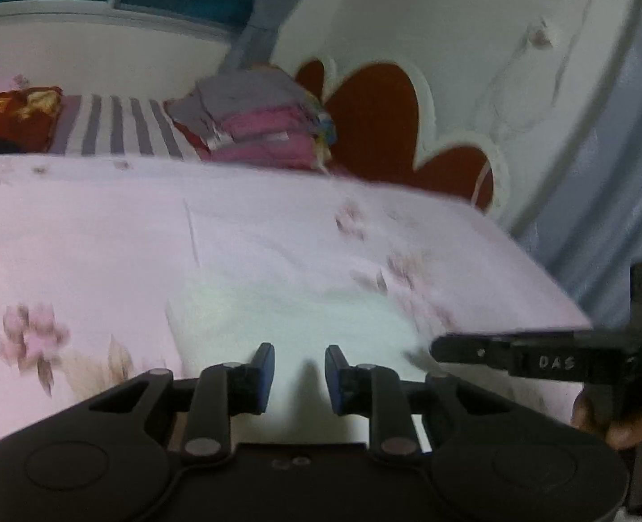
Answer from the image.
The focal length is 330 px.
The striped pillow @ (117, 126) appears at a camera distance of 103.3 centimetres.
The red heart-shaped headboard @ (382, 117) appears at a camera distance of 132.2 centimetres.
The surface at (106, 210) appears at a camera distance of 26.5 centimetres.
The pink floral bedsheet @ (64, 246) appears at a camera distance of 20.9 centimetres.
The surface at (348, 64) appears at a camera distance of 146.2 centimetres.
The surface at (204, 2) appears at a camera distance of 126.2 centimetres.
